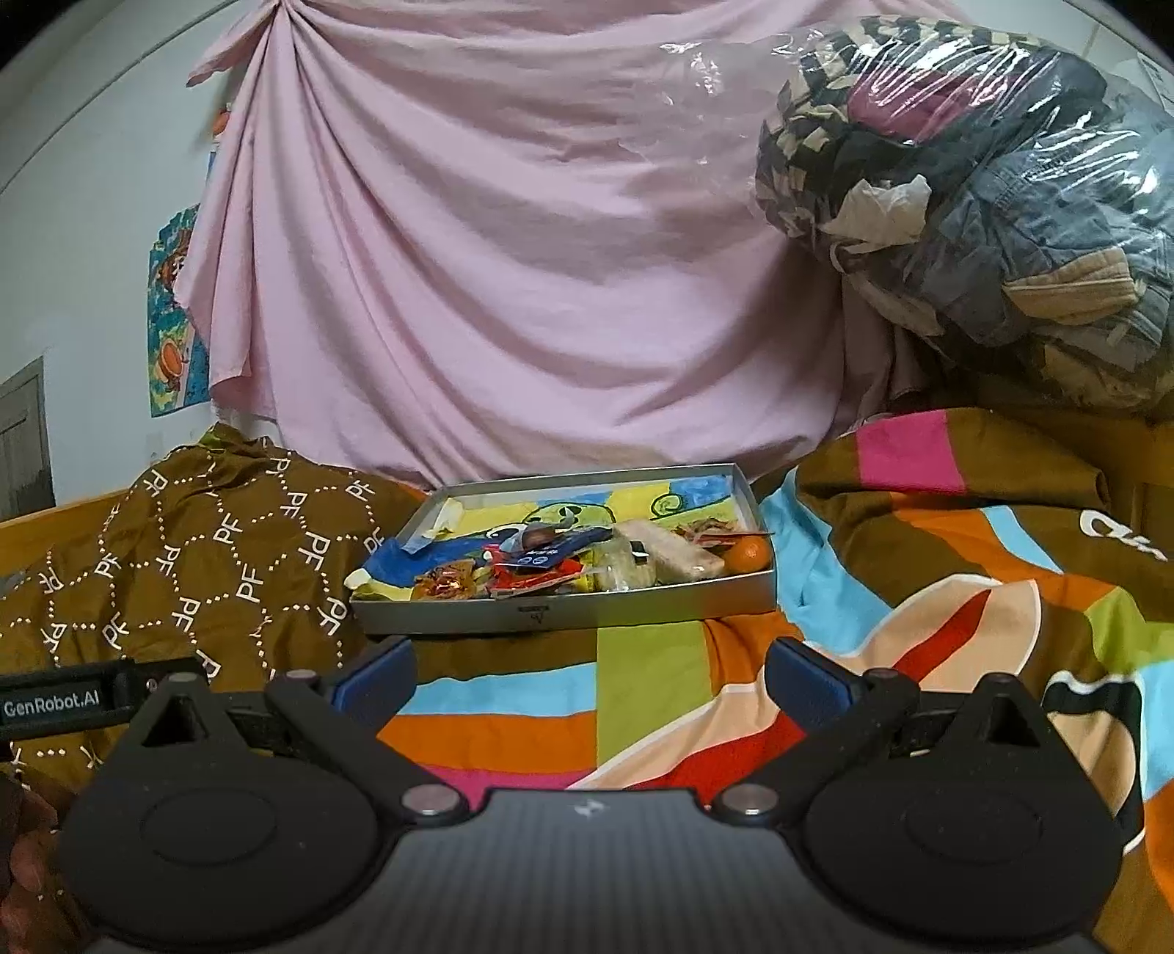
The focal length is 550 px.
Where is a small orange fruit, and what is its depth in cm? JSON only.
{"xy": [752, 555], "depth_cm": 37.8}
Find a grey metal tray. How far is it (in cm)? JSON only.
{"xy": [752, 591], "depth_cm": 37.9}
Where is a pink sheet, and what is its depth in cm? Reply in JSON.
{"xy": [434, 269], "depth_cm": 62.9}
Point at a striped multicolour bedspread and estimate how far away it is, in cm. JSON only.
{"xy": [947, 548], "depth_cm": 32.5}
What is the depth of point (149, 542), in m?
0.40
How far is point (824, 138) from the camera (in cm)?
35.7
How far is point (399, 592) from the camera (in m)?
0.47
